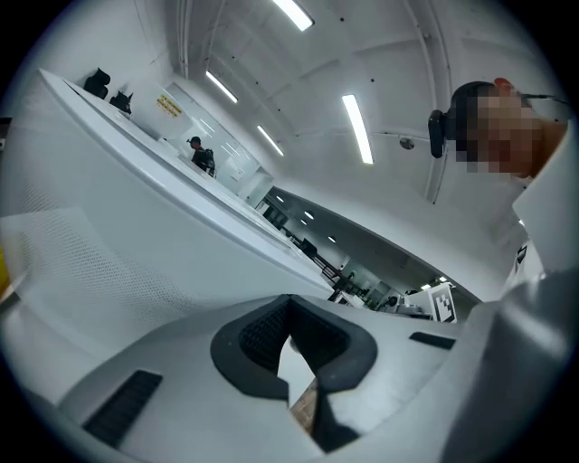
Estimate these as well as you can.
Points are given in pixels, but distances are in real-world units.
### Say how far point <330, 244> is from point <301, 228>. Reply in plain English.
Around 1.40 m, point to point.

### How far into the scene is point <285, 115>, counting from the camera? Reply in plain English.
Roughly 3.63 m.

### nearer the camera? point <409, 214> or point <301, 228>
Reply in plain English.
Point <409, 214>.

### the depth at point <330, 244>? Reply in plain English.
Depth: 5.44 m.

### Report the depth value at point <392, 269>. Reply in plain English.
I'd say 4.52 m.

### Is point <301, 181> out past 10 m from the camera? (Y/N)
N

